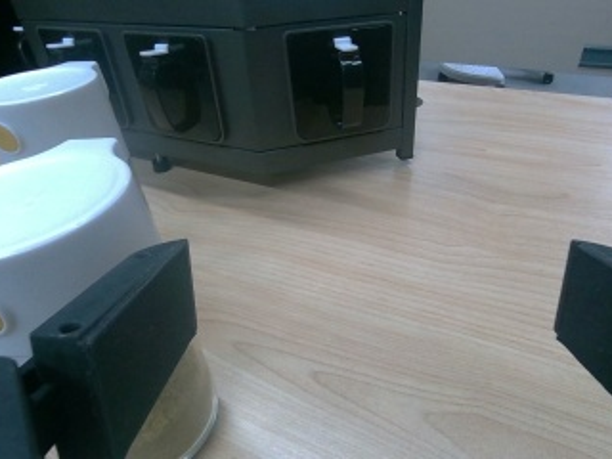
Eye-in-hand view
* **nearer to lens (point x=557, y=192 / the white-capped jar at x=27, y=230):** white-capped jar at x=27, y=230
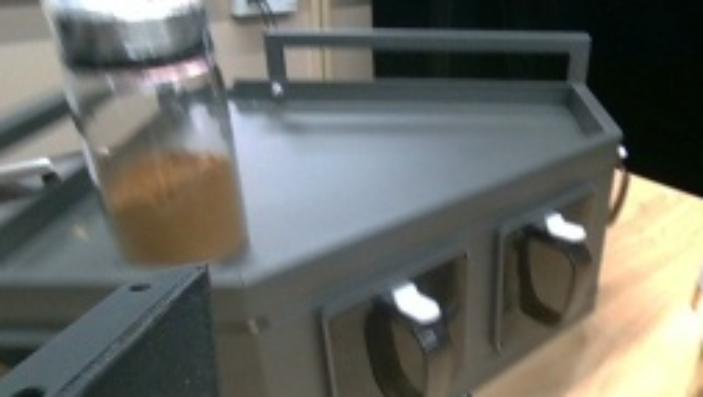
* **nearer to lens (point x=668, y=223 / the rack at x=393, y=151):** rack at x=393, y=151
